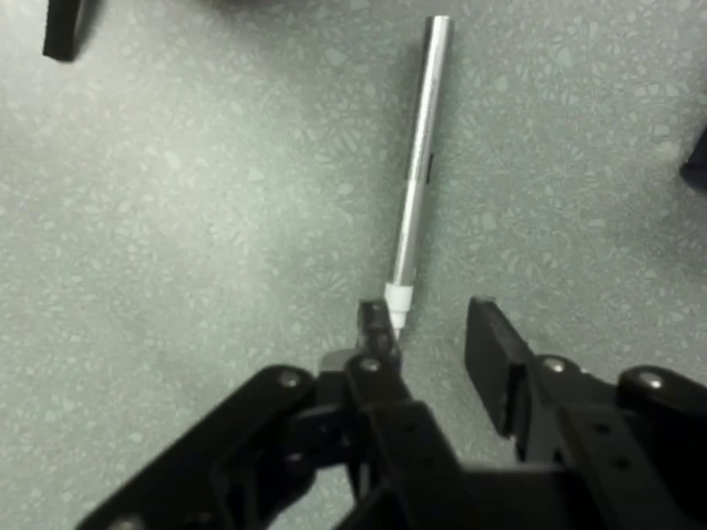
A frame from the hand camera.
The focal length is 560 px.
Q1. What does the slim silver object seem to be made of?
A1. It seems to be mostly shiny metal, with a white part at one end that looks like plastic.

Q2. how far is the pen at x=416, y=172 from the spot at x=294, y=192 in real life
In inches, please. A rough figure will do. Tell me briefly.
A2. I'd say 2 inches.

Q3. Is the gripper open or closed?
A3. It is open.

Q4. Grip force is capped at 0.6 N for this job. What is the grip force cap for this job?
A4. 0.6 N

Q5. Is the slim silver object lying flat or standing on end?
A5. It is lying flat on the speckled surface.

